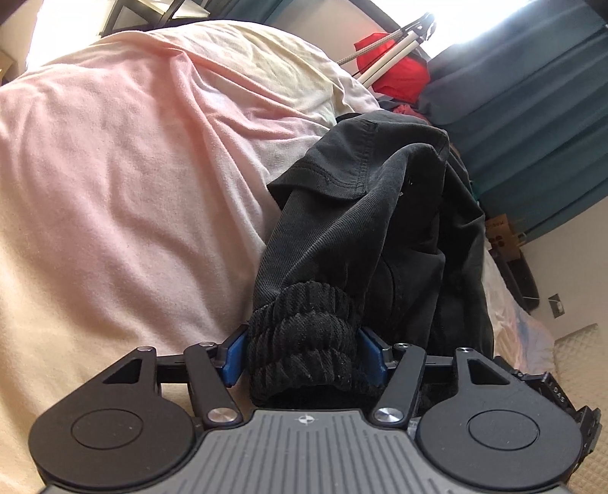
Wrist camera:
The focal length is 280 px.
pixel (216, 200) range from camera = 167 mm
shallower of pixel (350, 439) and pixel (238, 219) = pixel (350, 439)
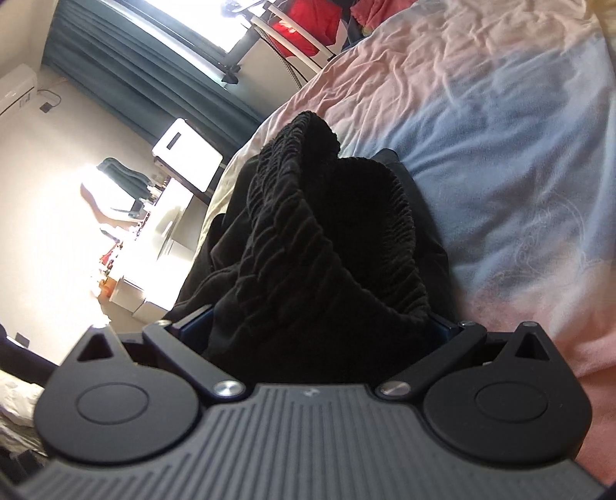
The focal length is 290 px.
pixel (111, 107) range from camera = 1531 mm
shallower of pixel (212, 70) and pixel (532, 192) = pixel (532, 192)
